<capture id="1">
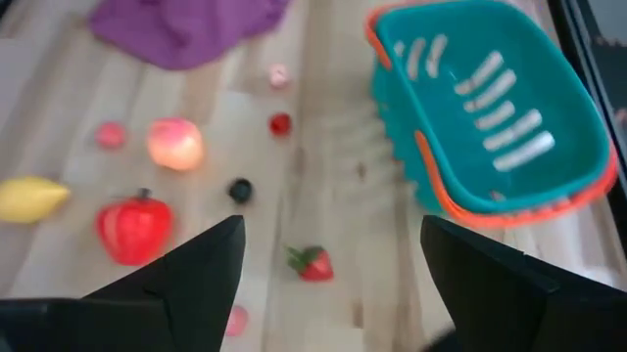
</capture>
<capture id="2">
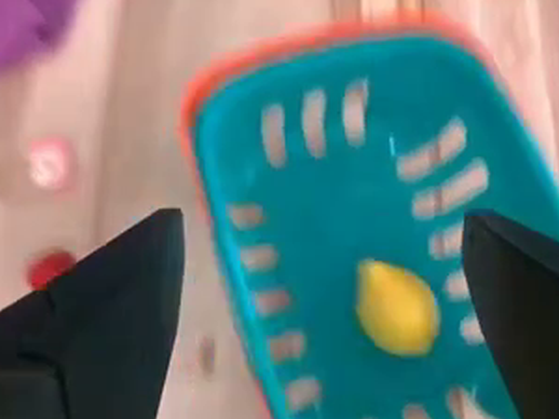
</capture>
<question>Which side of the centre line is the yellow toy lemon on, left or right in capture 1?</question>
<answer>Left</answer>
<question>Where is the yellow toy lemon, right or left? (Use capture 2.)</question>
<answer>Right</answer>
